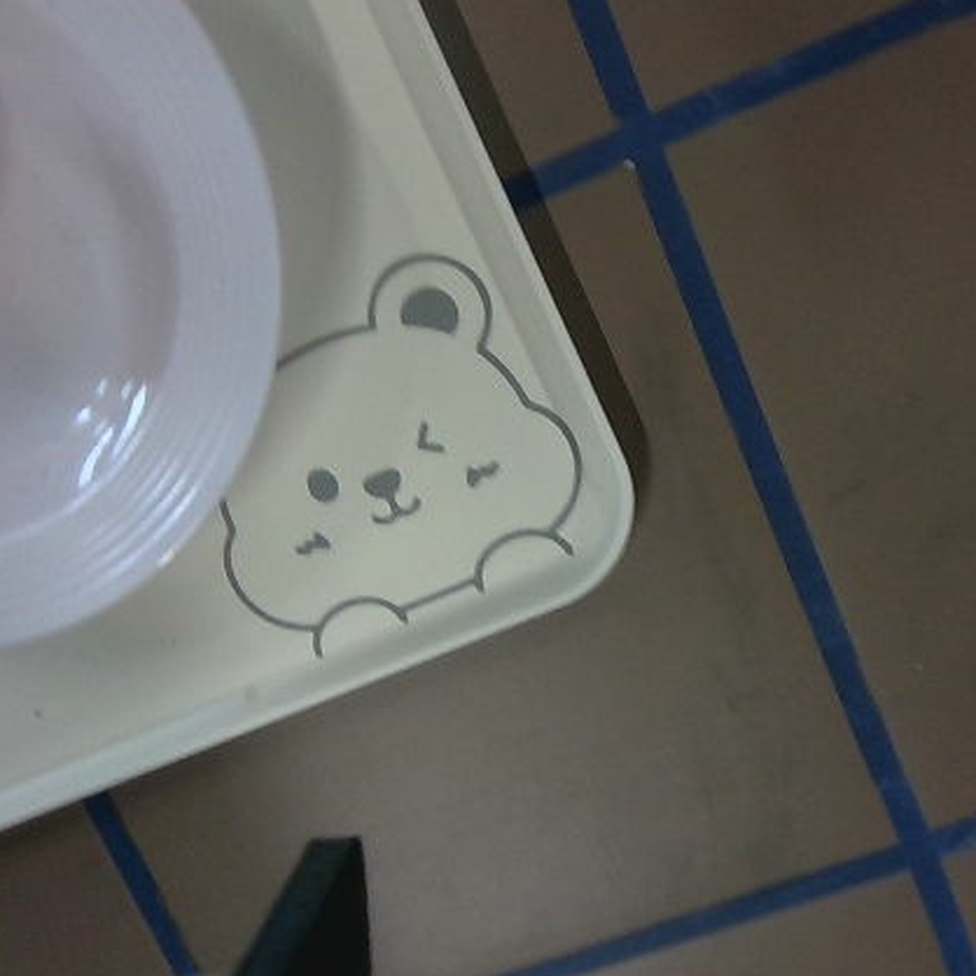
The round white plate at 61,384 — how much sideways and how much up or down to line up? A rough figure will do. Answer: Go 18 cm left and 6 cm up.
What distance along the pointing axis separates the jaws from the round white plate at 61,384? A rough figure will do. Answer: Something like 17 cm.
